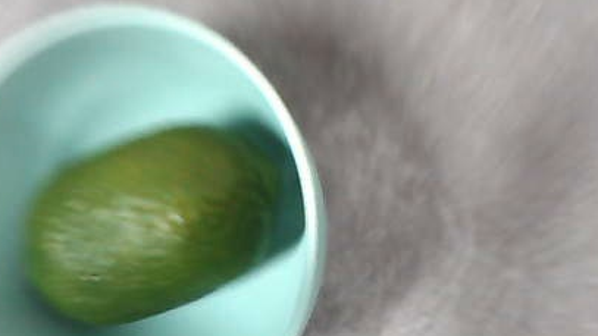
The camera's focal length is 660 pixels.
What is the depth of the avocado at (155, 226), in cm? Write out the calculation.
True span ≈ 4.9 cm
Opposite edges: (121, 142), (186, 303)
Apparent span = √((186 − 121)² + (303 − 142)²) = 174 px
Depth = focal length × true span ÷ apparent span = 660 × 4.9 ÷ 174 = 18.6 cm
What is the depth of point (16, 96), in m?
0.202
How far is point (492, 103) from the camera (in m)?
0.200
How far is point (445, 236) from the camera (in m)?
0.201
